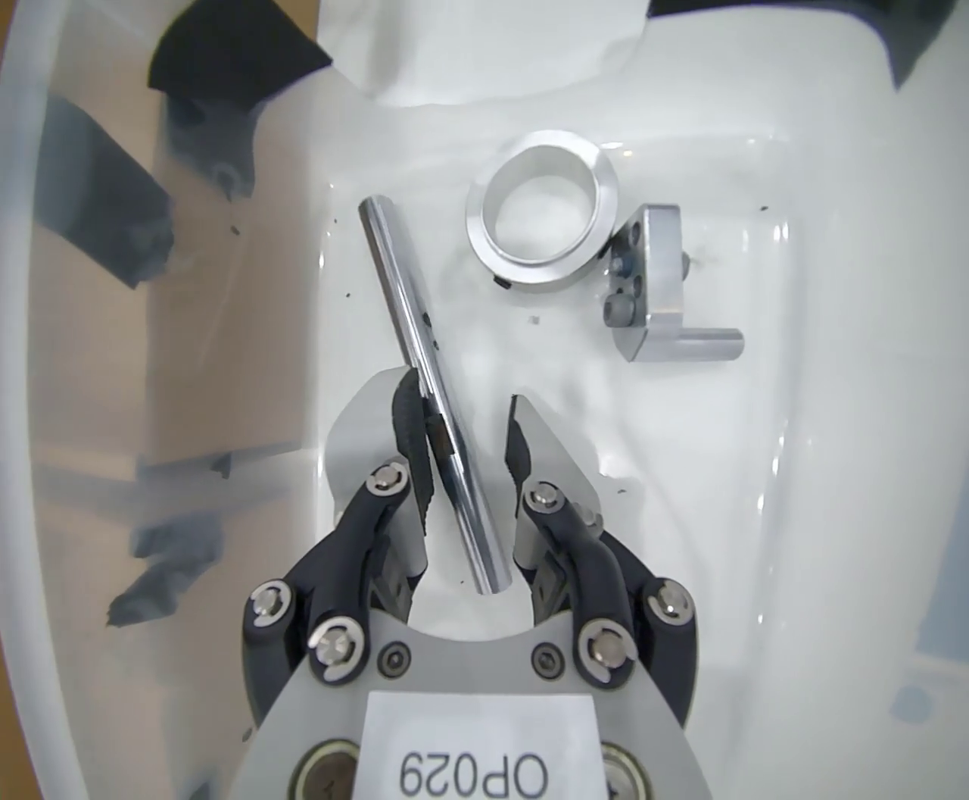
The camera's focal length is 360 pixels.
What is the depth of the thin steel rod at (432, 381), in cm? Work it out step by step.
Real size ≈ 15.0 cm
Edge pixels: (375, 195), (497, 592)
Apparent size = sqrt((497 - 375)^2 + (592 - 195)^2) = 415 px
Depth = focal length * real size / apparent size = 360 * 15.0 / 415 = 13.0 cm
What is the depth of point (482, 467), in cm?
13.3
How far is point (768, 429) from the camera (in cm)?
10.9
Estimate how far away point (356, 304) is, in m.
0.145
